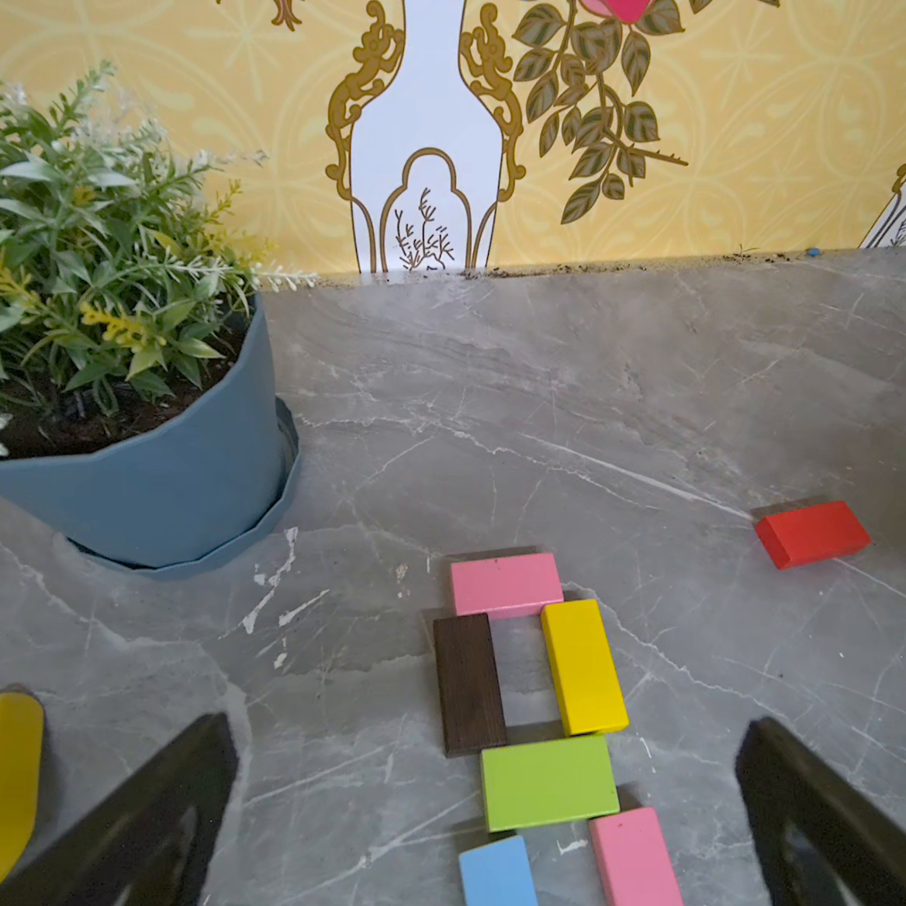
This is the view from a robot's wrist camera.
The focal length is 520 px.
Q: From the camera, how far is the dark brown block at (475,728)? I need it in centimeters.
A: 24.6 centimetres
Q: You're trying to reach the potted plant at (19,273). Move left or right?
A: Left
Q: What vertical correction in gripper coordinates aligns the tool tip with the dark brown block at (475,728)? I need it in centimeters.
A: 13.3 centimetres down
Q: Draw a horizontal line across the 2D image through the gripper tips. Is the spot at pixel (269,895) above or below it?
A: Below
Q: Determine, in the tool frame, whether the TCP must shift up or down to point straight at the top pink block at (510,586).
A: Down
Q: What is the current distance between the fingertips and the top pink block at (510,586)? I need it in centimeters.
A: 19.4 centimetres
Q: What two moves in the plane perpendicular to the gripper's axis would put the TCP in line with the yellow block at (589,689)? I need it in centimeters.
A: 5.6 centimetres right and 12.9 centimetres down
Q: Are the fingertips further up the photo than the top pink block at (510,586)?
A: No
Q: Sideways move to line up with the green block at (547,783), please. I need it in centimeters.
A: 3.2 centimetres right
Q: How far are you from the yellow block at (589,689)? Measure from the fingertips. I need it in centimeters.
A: 18.4 centimetres
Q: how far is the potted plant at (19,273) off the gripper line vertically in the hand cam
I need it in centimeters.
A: 6.0 centimetres up
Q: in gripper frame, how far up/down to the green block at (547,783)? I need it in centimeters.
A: 14.5 centimetres down
